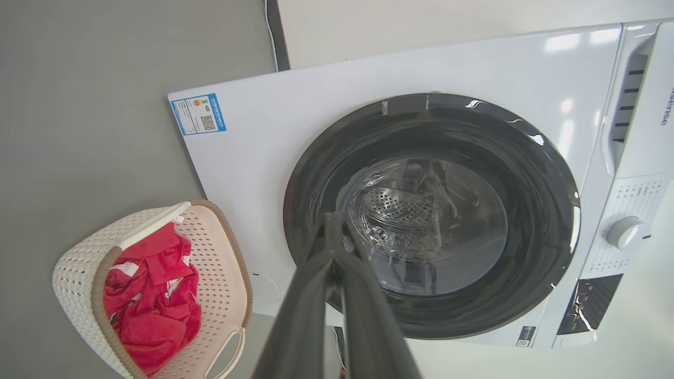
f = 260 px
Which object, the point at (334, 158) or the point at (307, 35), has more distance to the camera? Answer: The point at (307, 35)
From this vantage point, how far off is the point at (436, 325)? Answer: Approximately 50.8 cm
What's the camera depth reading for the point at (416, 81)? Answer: Approximately 37.1 cm
